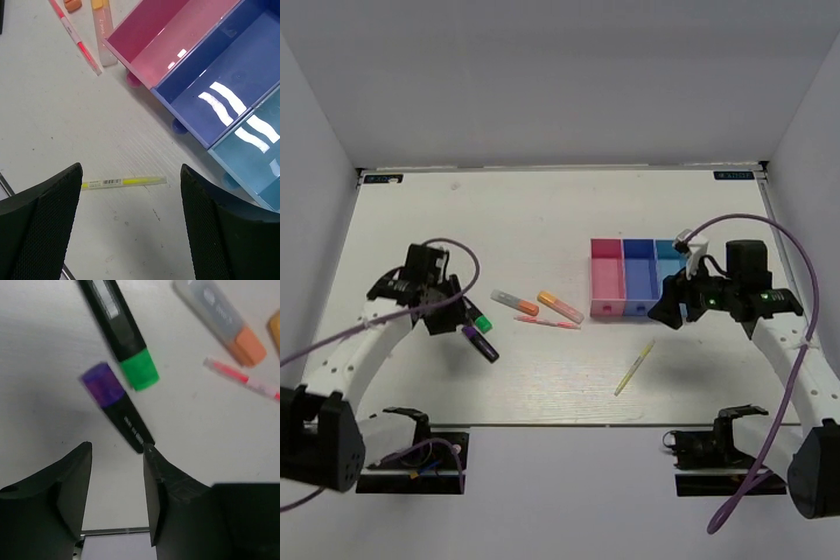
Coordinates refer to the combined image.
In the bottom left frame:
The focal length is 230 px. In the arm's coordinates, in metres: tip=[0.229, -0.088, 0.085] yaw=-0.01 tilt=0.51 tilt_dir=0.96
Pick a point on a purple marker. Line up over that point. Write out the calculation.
Purple marker: pixel (118, 410)
Spot straight below the gripper: (95, 404)
Error right in the image ≈ 0.018 m
Error up in the image ≈ -0.003 m
Image right, in the arm's axes = (cos(yaw), sin(yaw)) = (cos(-0.01), sin(-0.01)) = (1.000, -0.010)
Image up, in the arm's axes = (-sin(yaw), cos(yaw)) = (0.010, 1.000)
Move = error right × image right + error up × image up = 0.018 × (1.000, -0.010) + (-0.003) × (0.010, 1.000) = (0.018, -0.003) m
Target = tip + move = (0.229, -0.088) + (0.018, -0.003) = (0.247, -0.091) m
Distance to move = √(0.018² + (-0.003)²) = 0.018 m
Lined up before moving (within 0.02 m)? 0.018 < 0.02, so yes
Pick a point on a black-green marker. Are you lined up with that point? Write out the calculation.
Black-green marker: pixel (120, 333)
Spot straight below the gripper: (95, 404)
Error right in the image ≈ 0.020 m
Error up in the image ≈ 0.064 m
Image right, in the arm's axes = (cos(yaw), sin(yaw)) = (cos(-0.01), sin(-0.01)) = (1.000, -0.010)
Image up, in the arm's axes = (-sin(yaw), cos(yaw)) = (0.010, 1.000)
Move = error right × image right + error up × image up = 0.020 × (1.000, -0.010) + 0.064 × (0.010, 1.000) = (0.021, 0.064) m
Target = tip + move = (0.229, -0.088) + (0.021, 0.064) = (0.250, -0.024) m
Distance to move = √(0.021² + 0.064²) = 0.067 m
Lined up (within 0.02 m)? 0.067 ≥ 0.02, so no
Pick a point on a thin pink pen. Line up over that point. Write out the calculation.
Thin pink pen: pixel (252, 384)
Spot straight below the gripper: (95, 404)
Error right in the image ≈ 0.172 m
Error up in the image ≈ 0.007 m
Image right, in the arm's axes = (cos(yaw), sin(yaw)) = (cos(-0.01), sin(-0.01)) = (1.000, -0.010)
Image up, in the arm's axes = (-sin(yaw), cos(yaw)) = (0.010, 1.000)
Move = error right × image right + error up × image up = 0.172 × (1.000, -0.010) + 0.007 × (0.010, 1.000) = (0.172, 0.005) m
Target = tip + move = (0.229, -0.088) + (0.172, 0.005) = (0.401, -0.083) m
Distance to move = √(0.172² + 0.005²) = 0.172 m
Lined up before moving (within 0.02 m)? 0.172 ≥ 0.02, so no
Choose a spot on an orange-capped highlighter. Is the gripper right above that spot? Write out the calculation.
Orange-capped highlighter: pixel (223, 320)
Spot straight below the gripper: (95, 404)
Error right in the image ≈ 0.112 m
Error up in the image ≈ 0.072 m
Image right, in the arm's axes = (cos(yaw), sin(yaw)) = (cos(-0.01), sin(-0.01)) = (1.000, -0.010)
Image up, in the arm's axes = (-sin(yaw), cos(yaw)) = (0.010, 1.000)
Move = error right × image right + error up × image up = 0.112 × (1.000, -0.010) + 0.072 × (0.010, 1.000) = (0.113, 0.071) m
Target = tip + move = (0.229, -0.088) + (0.113, 0.071) = (0.342, -0.017) m
Distance to move = √(0.113² + 0.071²) = 0.133 m
Lined up (within 0.02 m)? 0.133 ≥ 0.02, so no
